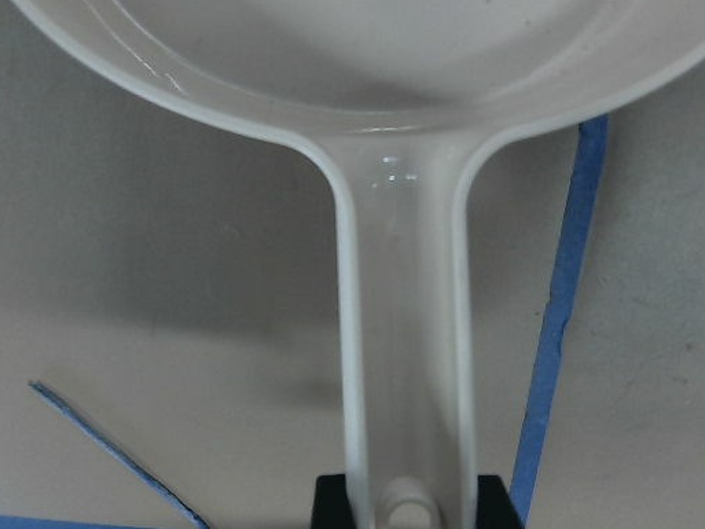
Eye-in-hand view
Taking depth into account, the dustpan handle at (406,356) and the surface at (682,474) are 17 centimetres apart.
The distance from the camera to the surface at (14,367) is 24 centimetres.
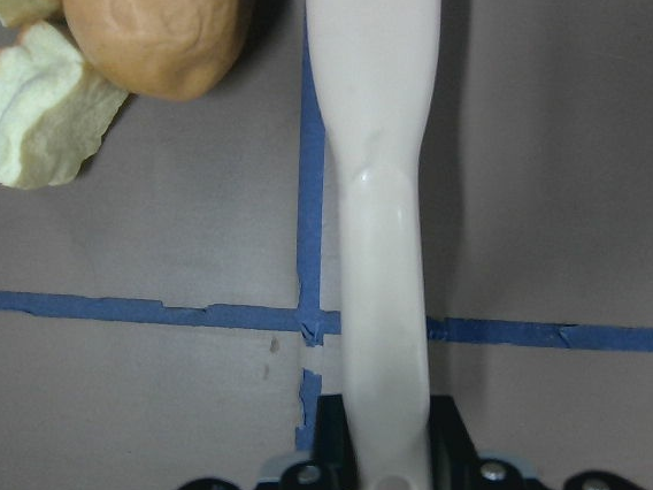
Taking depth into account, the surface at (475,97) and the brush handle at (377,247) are 10 centimetres apart.
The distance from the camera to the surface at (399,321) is 14 centimetres.
